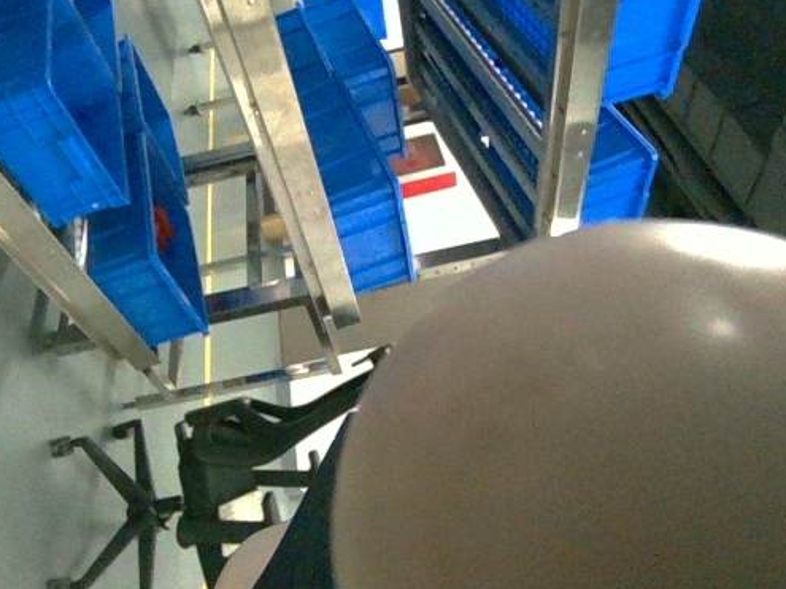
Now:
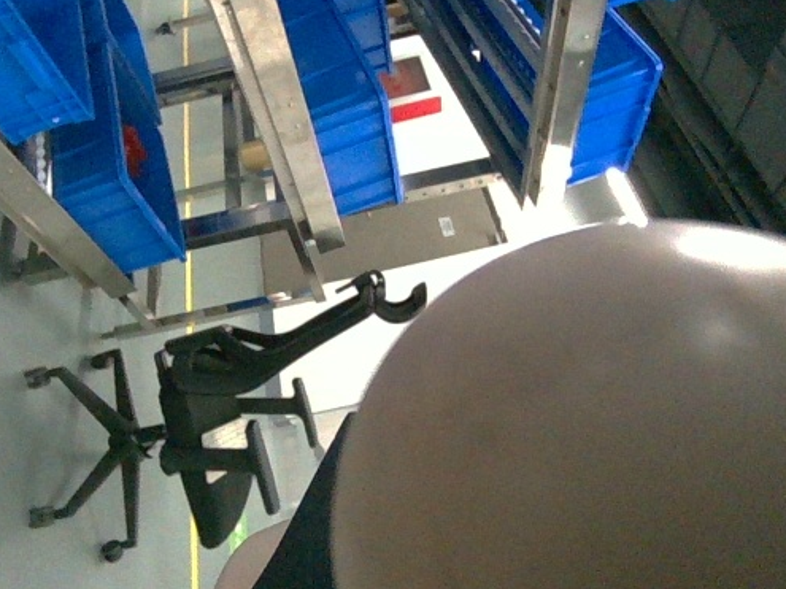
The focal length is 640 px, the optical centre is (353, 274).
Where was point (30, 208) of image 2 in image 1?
[68, 285]
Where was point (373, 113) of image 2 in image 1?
[387, 199]
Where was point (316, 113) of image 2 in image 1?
[334, 200]
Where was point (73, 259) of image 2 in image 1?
[101, 331]
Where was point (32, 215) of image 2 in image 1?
[69, 291]
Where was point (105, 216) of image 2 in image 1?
[134, 292]
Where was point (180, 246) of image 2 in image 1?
[203, 321]
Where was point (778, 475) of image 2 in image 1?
on the gripper
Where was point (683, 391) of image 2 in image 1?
on the gripper
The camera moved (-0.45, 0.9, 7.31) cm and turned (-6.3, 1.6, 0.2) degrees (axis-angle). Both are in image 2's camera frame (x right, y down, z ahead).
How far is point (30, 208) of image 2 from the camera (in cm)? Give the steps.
Same point in image 1: (68, 285)
Lens distortion: small
Without the rotation = (68, 285) rotated by (6.3, -1.6, -0.2) degrees = (45, 215)
Shift in x = 45 - 30 = 15 px
Pixels from centre = 45 - 353 = -308 px
Depth = (focal length × move right - pixels from centre × move ahead) / shift = (640 × (-0.45) - (-308) × 7.31) / 15 = (-288 - (-2251.48)) / 15 = 1963.48 / 15 = 130.9 cm
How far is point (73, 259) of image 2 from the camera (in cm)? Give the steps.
Same point in image 1: (101, 331)
Lens distortion: small
Without the rotation = (101, 331) rotated by (6.3, -1.6, -0.2) degrees = (81, 262)
Shift in x = 81 - 73 = 8 px, too small to triangulate
Depth by eye ≈ 146.0 cm
